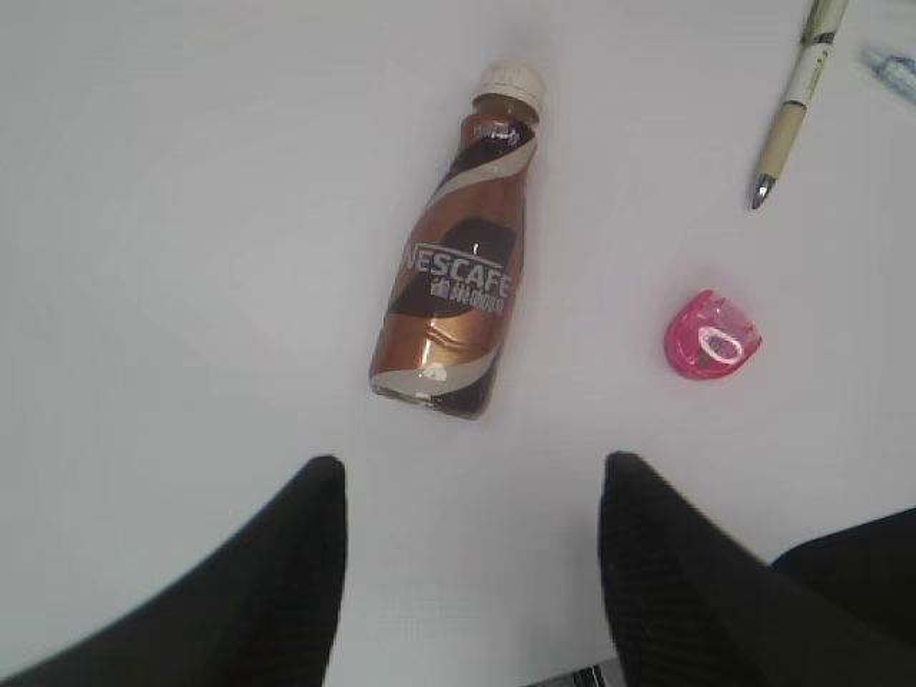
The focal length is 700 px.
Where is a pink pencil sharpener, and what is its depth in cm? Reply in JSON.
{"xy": [712, 335], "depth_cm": 33.2}
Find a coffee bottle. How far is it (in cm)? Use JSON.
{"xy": [458, 286], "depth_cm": 30.1}
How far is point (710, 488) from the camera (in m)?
0.341
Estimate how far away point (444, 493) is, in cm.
34.9
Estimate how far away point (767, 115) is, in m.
0.356
